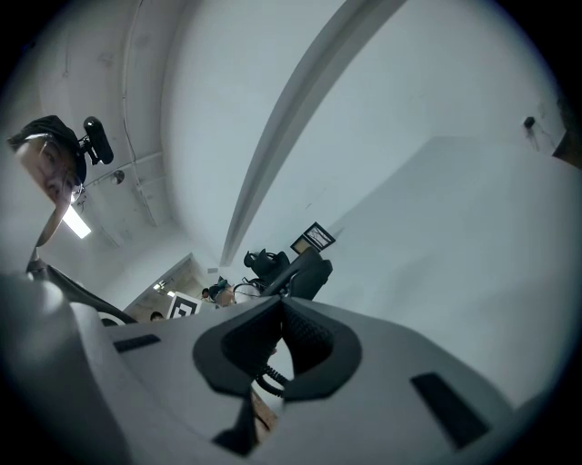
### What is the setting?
It is an indoor room with white walls and a white ceiling.

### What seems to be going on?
Someone handling a gripper

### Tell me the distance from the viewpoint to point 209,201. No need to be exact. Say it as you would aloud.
One hundred thirty-two centimetres.

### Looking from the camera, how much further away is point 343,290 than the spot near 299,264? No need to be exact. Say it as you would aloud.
Seventeen centimetres.

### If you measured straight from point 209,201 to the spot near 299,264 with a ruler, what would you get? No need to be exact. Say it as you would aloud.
One hundred forty-six centimetres.

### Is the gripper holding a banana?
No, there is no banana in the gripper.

